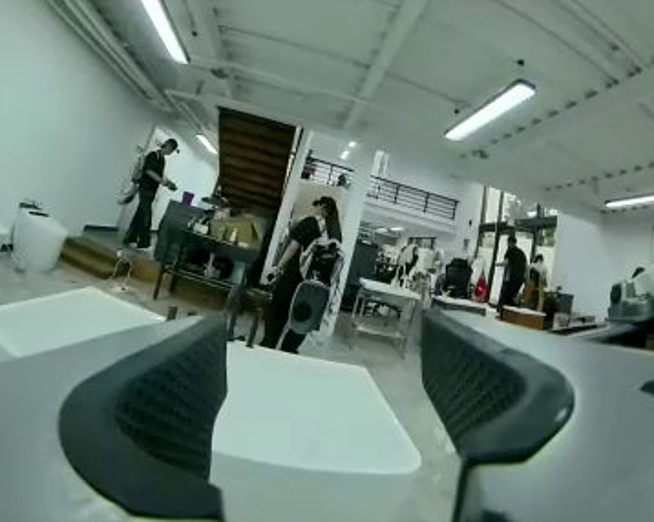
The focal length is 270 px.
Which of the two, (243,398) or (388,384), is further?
(388,384)

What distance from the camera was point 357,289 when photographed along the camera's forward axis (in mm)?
3941

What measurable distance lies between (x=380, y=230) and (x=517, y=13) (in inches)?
168.57

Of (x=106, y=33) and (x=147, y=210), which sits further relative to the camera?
(x=147, y=210)

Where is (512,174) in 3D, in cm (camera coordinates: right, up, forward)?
(303.8, 125.4, 382.3)

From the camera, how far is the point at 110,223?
152.46 inches

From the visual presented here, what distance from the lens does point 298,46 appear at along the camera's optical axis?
2064 millimetres

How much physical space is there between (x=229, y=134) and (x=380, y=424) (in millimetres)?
4405

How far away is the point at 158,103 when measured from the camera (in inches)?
131.39

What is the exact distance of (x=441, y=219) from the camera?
5.26m

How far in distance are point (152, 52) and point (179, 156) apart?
8.077ft

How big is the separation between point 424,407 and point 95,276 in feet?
11.81

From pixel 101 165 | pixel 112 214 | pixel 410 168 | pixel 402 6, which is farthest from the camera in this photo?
pixel 410 168

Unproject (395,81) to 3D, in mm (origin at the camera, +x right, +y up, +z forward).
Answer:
(710, 1763, 2300)

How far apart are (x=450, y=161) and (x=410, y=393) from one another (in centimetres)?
315.2

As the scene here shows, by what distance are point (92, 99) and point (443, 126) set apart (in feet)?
14.79

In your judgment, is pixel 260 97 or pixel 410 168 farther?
pixel 410 168

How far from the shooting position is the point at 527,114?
218.7 centimetres

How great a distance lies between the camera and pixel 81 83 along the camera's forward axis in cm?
208.5

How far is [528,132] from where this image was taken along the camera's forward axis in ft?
7.84

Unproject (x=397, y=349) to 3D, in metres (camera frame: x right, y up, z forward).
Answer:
(0.910, -1.188, 3.660)

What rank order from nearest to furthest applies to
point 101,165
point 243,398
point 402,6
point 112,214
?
point 243,398 < point 402,6 < point 101,165 < point 112,214

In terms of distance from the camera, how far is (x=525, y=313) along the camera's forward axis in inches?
152.72
